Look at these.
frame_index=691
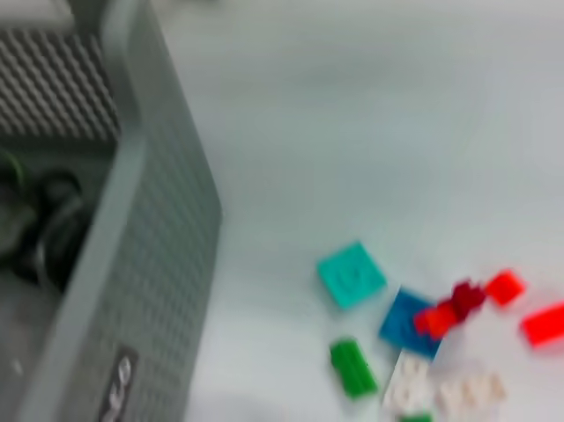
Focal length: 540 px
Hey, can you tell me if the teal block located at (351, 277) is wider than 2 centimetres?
Yes
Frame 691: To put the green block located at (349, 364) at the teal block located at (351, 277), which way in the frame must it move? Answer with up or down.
Up
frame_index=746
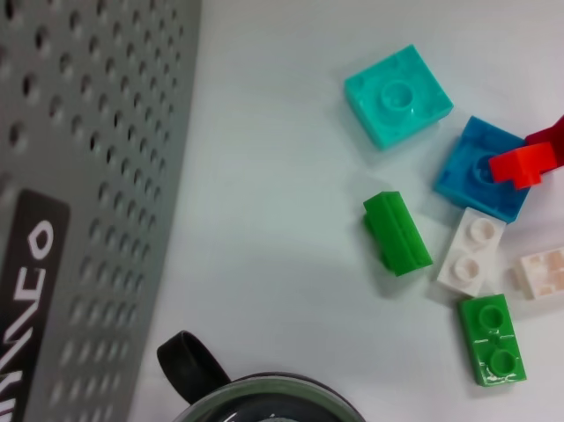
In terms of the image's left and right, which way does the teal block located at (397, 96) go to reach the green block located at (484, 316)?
Right
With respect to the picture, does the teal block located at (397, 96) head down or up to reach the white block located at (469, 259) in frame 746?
Down
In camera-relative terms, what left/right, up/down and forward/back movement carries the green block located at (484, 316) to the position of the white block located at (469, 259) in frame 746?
Left by 0.4 centimetres, up by 2.0 centimetres, forward by 0.5 centimetres
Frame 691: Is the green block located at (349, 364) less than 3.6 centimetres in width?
Yes
